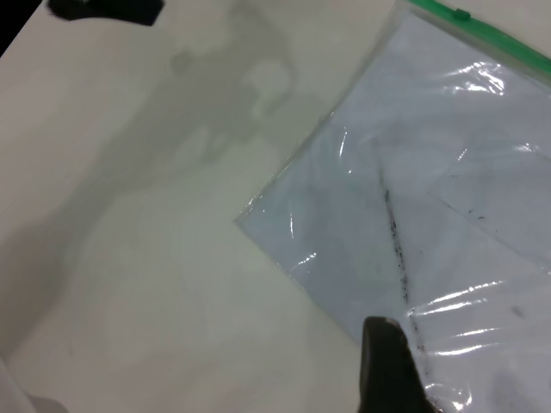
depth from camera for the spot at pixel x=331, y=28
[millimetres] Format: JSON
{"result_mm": 464}

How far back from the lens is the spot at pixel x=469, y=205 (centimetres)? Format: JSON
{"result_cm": 35.7}

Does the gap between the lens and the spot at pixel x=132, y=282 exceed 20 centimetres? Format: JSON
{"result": true}

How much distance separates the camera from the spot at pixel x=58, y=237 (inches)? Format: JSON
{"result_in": 21.1}

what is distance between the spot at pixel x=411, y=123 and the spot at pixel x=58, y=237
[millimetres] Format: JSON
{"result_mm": 362}

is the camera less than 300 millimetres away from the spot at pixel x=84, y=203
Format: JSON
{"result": false}

